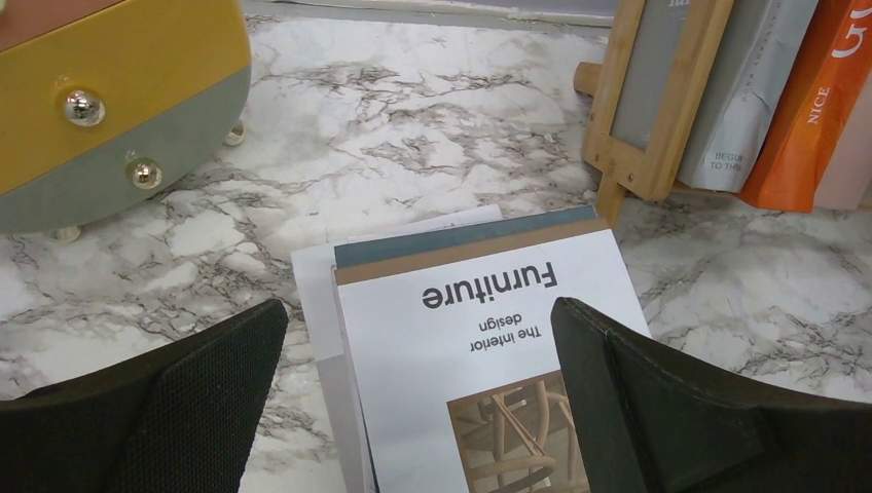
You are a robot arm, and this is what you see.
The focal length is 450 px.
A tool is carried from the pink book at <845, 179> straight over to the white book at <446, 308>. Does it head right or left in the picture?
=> left
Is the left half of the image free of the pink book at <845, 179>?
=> yes
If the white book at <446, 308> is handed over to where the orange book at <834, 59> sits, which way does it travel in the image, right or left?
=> right
